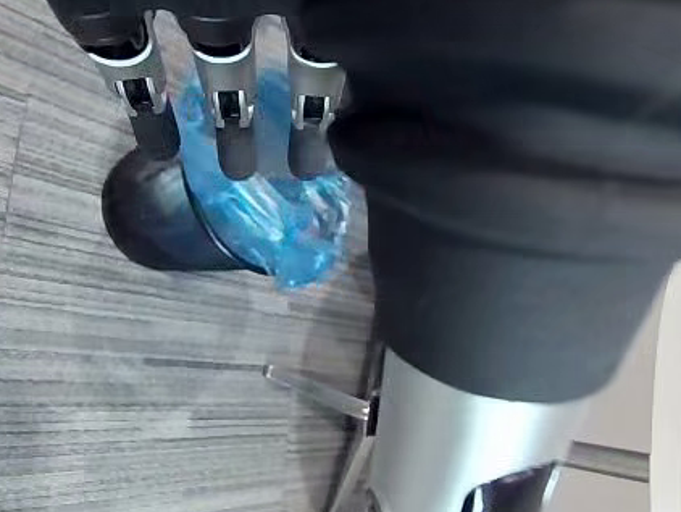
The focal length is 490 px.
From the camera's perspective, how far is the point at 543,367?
0.238 feet

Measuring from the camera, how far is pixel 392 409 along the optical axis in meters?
0.087

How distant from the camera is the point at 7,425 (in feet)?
1.731

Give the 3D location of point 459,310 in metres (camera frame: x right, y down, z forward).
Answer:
(0.017, 0.008, 0.070)

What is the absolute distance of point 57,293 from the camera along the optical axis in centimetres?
55.8

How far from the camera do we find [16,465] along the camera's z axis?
0.534m

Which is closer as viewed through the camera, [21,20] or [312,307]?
[21,20]

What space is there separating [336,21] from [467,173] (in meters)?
0.028

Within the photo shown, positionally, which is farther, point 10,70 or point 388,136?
point 10,70

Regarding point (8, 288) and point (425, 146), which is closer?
point (425, 146)

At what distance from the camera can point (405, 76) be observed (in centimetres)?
6.3

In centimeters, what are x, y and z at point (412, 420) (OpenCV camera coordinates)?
(1.2, 2.8, 8.3)

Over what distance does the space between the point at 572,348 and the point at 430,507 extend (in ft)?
0.129

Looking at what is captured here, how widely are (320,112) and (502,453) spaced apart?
101mm

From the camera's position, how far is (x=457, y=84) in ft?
0.199

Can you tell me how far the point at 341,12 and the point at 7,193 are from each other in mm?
584

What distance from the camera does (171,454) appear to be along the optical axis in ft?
2.181

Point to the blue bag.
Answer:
(260, 215)
